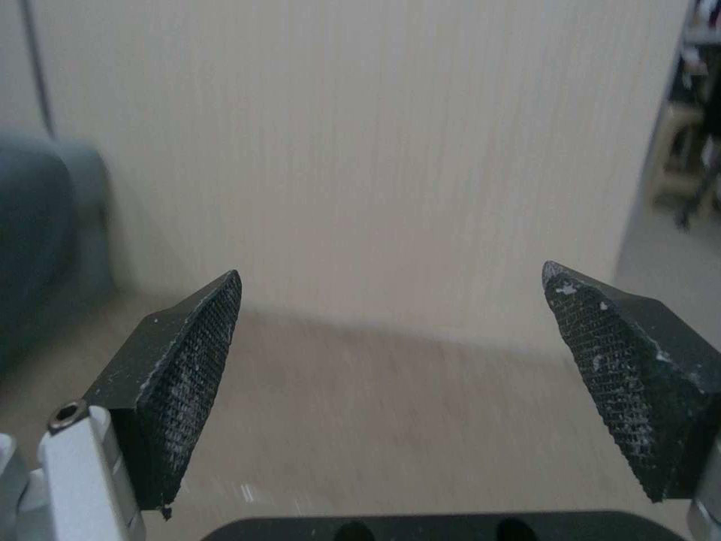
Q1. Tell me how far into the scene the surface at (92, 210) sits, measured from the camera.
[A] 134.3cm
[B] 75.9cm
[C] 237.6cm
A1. B

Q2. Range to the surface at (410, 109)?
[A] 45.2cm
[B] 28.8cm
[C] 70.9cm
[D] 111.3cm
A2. C

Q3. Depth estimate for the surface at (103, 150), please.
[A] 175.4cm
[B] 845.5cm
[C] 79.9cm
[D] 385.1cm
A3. C

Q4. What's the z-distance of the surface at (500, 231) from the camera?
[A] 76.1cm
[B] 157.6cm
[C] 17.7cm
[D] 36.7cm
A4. A

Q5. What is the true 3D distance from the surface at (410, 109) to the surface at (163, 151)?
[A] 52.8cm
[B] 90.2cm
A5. A

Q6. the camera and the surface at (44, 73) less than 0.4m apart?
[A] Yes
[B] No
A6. B

